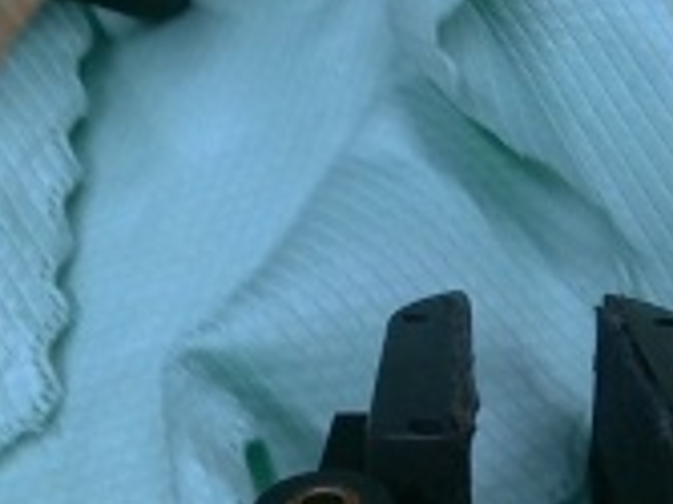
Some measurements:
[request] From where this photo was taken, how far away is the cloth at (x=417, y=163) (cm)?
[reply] 14.4 cm
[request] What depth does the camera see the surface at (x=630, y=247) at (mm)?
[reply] 116 mm
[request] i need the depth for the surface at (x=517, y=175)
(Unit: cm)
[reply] 13.9 cm
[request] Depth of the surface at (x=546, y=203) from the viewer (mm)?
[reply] 135 mm
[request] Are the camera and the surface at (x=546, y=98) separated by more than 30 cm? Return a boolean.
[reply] false
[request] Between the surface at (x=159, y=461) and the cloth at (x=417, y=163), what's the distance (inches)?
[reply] 2.4 in
